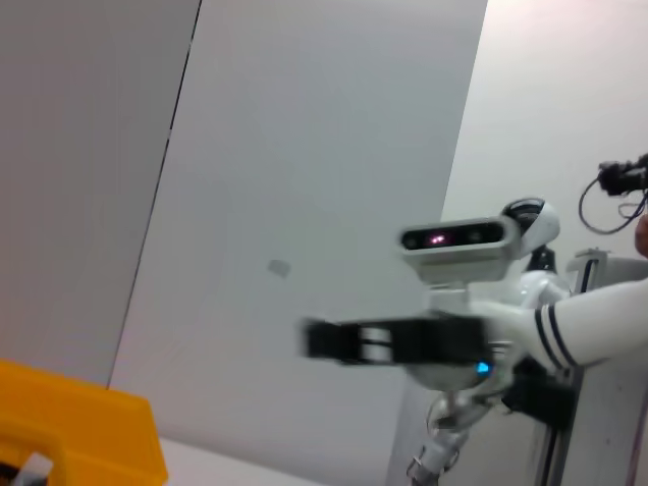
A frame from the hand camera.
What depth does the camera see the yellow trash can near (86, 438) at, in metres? 0.54
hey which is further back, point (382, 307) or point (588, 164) point (588, 164)
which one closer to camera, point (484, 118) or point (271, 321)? point (271, 321)
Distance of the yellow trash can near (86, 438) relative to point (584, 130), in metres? 2.36
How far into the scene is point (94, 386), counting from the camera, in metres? 0.55
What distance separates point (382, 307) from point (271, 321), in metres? 0.15
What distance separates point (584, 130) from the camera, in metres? 2.47
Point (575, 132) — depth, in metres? 2.47
